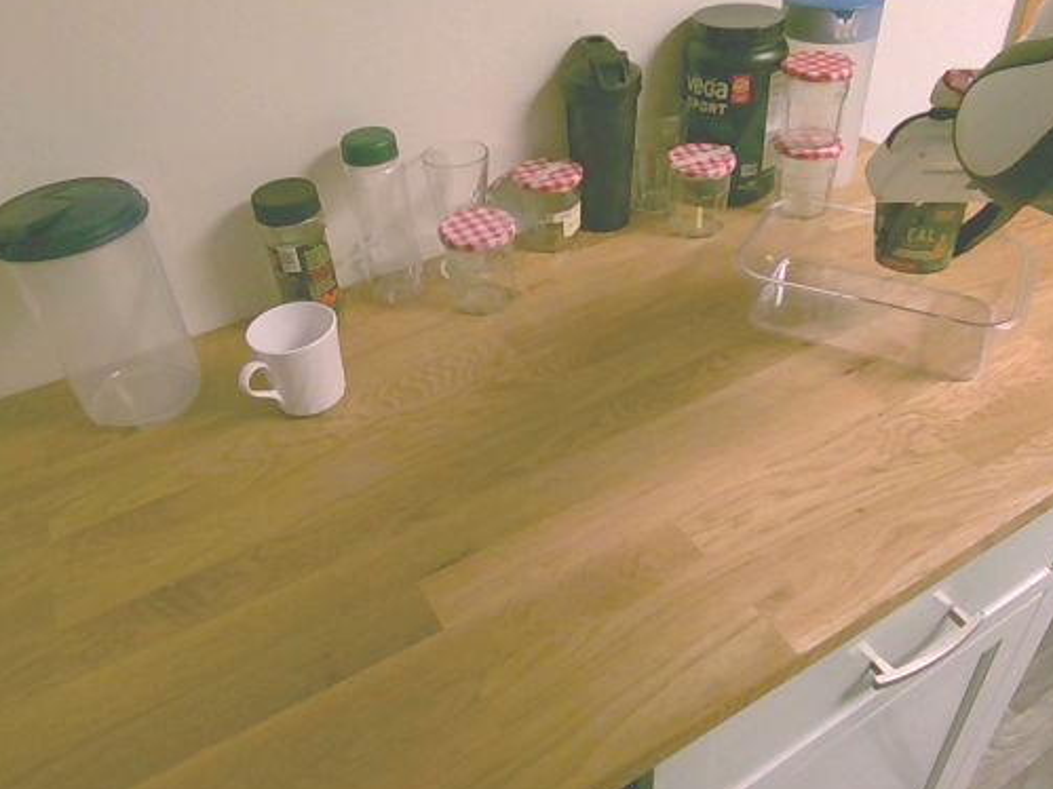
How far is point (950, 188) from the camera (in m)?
0.693
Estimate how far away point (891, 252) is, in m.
0.787
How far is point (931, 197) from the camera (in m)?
0.702
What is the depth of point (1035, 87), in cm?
47.7
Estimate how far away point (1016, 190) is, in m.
0.506
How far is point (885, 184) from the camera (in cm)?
68.3
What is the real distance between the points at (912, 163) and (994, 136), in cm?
16.2
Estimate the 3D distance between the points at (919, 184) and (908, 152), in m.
0.044
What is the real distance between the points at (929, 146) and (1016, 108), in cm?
16.1
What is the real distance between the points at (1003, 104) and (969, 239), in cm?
32.0
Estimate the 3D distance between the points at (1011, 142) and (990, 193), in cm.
4.1
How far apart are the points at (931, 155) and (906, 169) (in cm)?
2.2
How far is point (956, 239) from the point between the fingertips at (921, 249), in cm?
3.5
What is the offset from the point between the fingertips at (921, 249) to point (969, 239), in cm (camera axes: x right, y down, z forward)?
3.5, -0.7, -2.4
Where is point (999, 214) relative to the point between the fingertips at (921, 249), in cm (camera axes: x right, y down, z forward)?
4.0, -2.5, -6.5
